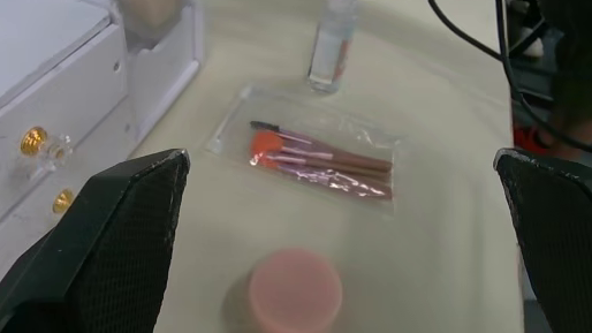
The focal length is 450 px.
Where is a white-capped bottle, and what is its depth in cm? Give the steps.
Pixel: (336, 29)
Opposite edges: (316, 32), (350, 41)
Size in pixels = √((350 − 316)² + (41 − 32)²) = 35 px
True size ≈ 3.1 cm
Depth = focal length × true size / size in pixels = 450 × 3.1 / 35 = 39.9 cm
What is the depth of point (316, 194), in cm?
33.8
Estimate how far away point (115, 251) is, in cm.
6.5
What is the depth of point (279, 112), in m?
0.400
